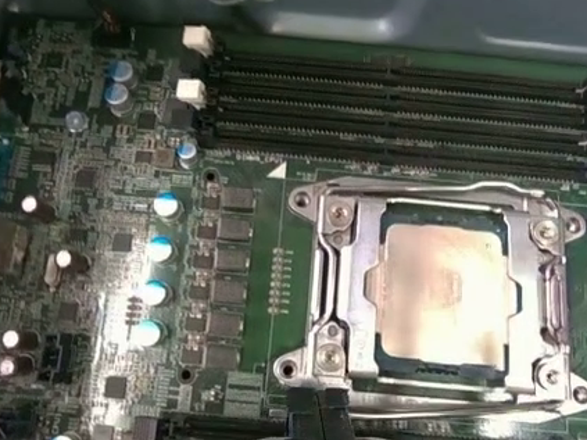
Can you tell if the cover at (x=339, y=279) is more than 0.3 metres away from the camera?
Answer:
No
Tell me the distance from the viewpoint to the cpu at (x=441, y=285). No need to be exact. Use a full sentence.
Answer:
Measured from the camera, the cpu at (x=441, y=285) is 0.18 metres away.
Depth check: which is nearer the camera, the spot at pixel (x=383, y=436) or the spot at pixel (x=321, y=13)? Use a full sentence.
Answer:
Between the spot at pixel (x=383, y=436) and the spot at pixel (x=321, y=13), the lens is nearest to the spot at pixel (x=383, y=436).
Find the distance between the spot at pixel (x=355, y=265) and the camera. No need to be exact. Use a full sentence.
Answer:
From the lens, the spot at pixel (x=355, y=265) is about 0.18 metres away.
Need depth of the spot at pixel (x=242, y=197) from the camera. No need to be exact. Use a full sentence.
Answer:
By my estimate, the spot at pixel (x=242, y=197) is 0.18 metres from the camera.
